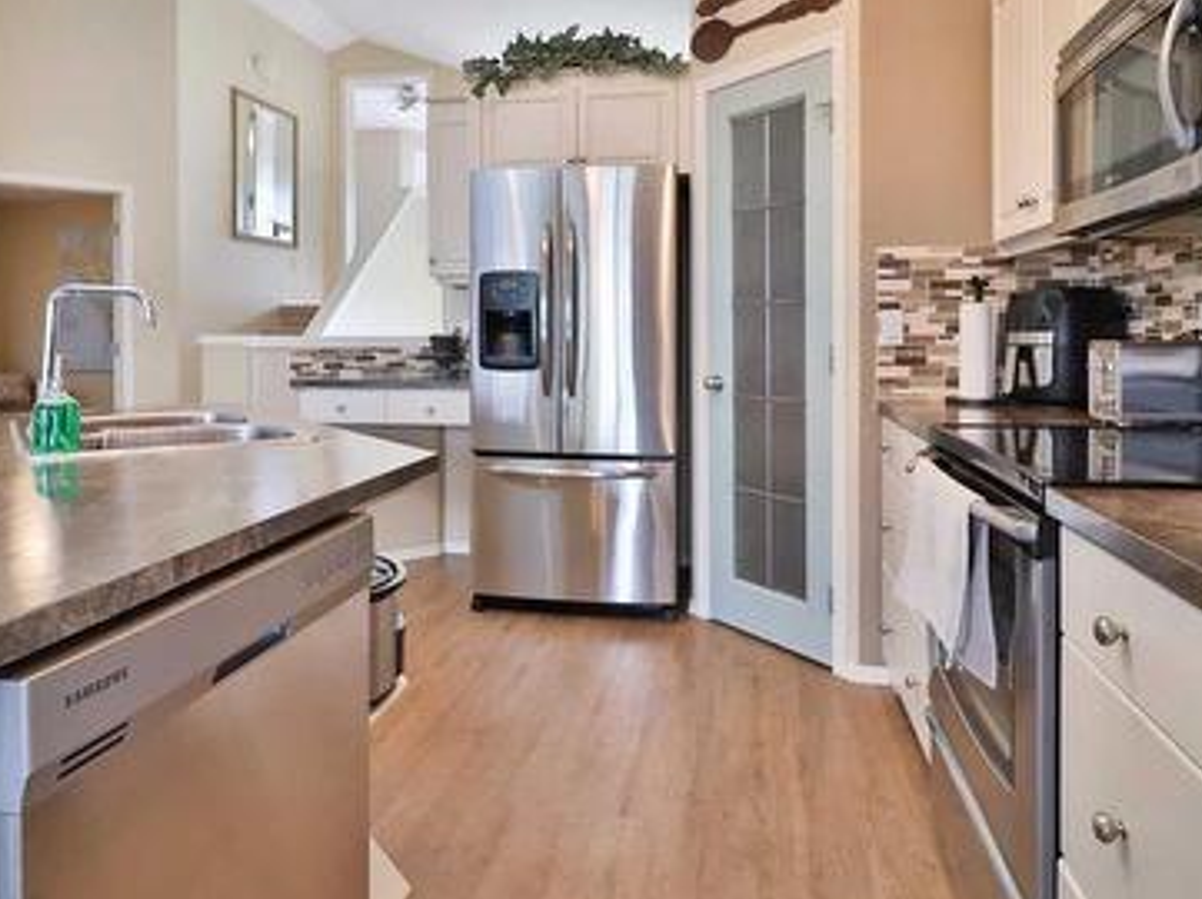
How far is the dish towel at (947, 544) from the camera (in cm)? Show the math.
Endpoints: (920, 458), (953, 653)
Physical size ≈ 34.8 cm
Size in the image = √((953 − 920)² + (653 − 458)²) = 198 px
Focal length ≈ 1030 px
Depth = focal length × physical size ÷ size in the image = 1030 × 34.8 ÷ 198 = 181.0 cm
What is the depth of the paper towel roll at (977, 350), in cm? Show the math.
Endpoints: (977, 300), (977, 401)
Physical size ≈ 29.0 cm
Size in the image = 401 − 300 = 101 px
Depth = focal length × physical size ÷ size in the image = 1030 × 29.0 ÷ 101 = 295.7 cm
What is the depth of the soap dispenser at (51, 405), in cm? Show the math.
Endpoints: (57, 354), (57, 456)
Physical size ≈ 16.8 cm
Size in the image = 456 − 354 = 102 px
Depth = focal length × physical size ÷ size in the image = 1030 × 16.8 ÷ 102 = 169.6 cm
